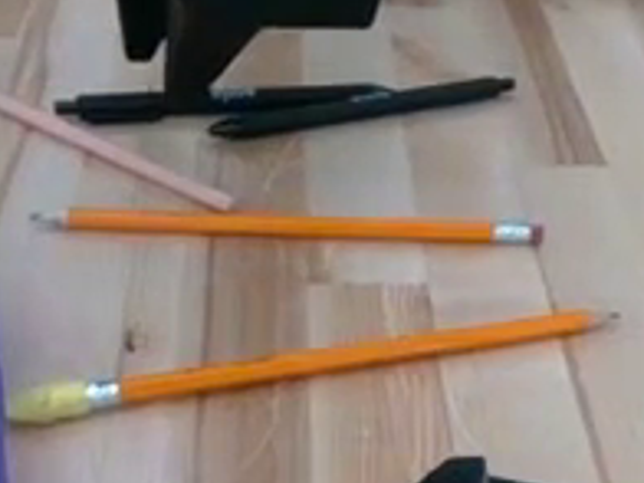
**Question:** Tell me the distance from the viewpoint to point (494, 468).
Options: 68.0 centimeters | 32.9 centimeters
**Answer:** 32.9 centimeters

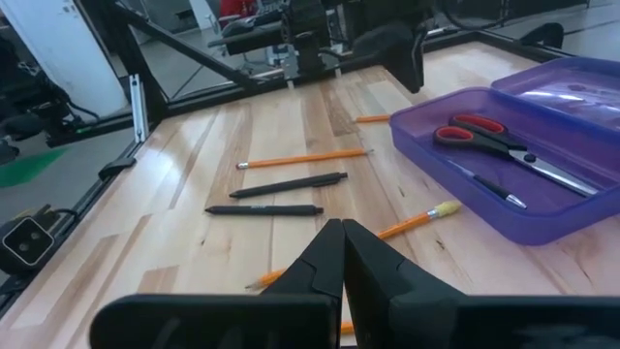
**Question:** Tell me the distance from the viewpoint to point (568, 267).
Options: 33.1 centimeters | 22.3 centimeters
**Answer:** 22.3 centimeters

